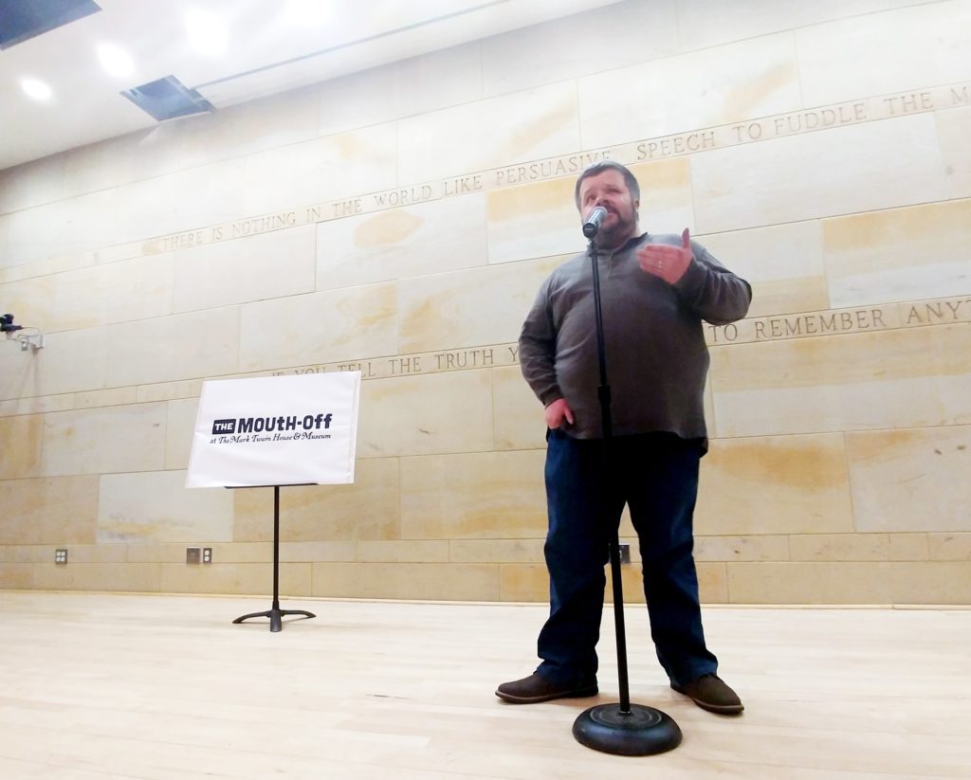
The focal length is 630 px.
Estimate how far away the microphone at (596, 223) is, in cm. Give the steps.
Opposite edges: (602, 206), (585, 237)
True size parallel to the image plane ≈ 7.9 cm
Size in pixels = √((602 − 585)² + (237 − 206)²) = 35 px
Depth = focal length × true size / size in pixels = 630 × 7.9 / 35 = 142.2 cm
